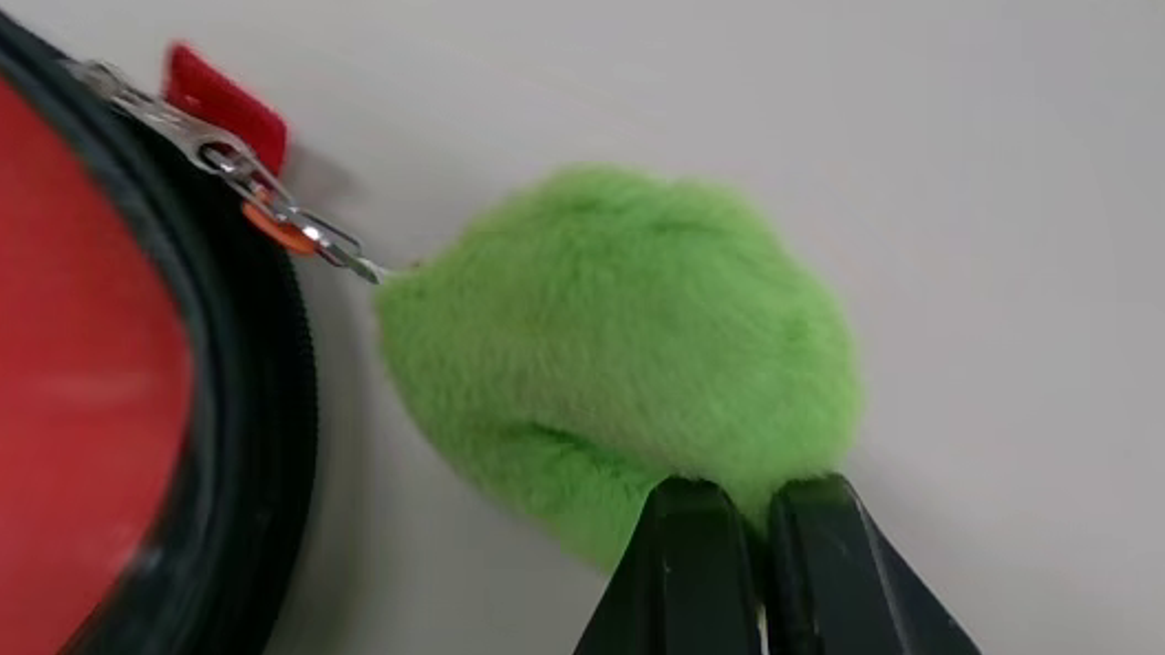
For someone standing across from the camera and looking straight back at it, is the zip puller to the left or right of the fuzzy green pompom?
right

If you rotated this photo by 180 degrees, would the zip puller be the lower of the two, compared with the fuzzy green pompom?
yes

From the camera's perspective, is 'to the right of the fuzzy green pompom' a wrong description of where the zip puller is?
yes

